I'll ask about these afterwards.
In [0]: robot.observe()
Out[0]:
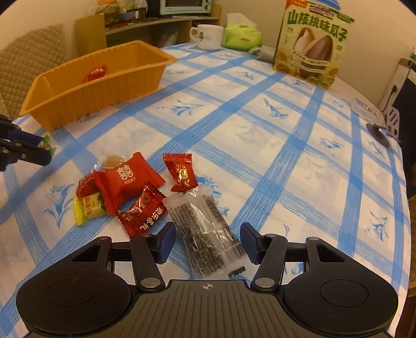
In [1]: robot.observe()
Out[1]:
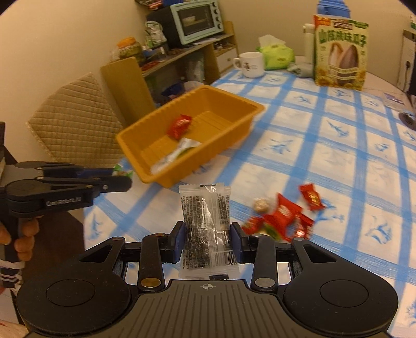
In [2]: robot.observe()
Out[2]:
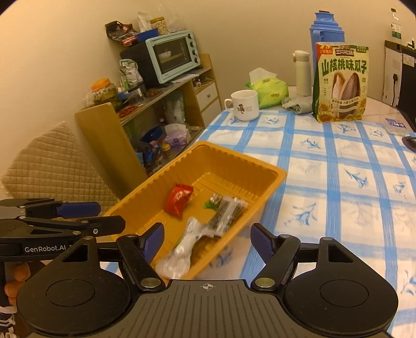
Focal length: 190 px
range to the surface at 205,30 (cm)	104.6
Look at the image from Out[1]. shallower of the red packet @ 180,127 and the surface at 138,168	surface at 138,168
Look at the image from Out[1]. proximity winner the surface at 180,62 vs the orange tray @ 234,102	orange tray @ 234,102
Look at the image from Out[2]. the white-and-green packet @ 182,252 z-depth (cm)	27.7
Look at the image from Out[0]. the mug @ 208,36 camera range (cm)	47.2
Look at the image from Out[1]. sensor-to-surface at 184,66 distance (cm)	129.2
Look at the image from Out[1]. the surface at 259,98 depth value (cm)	50.1
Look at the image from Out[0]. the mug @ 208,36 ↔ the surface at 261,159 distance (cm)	47.8
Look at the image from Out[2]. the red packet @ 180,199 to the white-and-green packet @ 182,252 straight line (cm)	11.1
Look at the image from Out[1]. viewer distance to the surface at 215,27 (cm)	109.0
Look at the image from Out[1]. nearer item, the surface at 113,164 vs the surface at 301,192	surface at 301,192
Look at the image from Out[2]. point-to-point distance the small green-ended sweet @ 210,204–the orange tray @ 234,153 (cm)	10.5
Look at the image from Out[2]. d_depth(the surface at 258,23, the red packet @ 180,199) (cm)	52.1
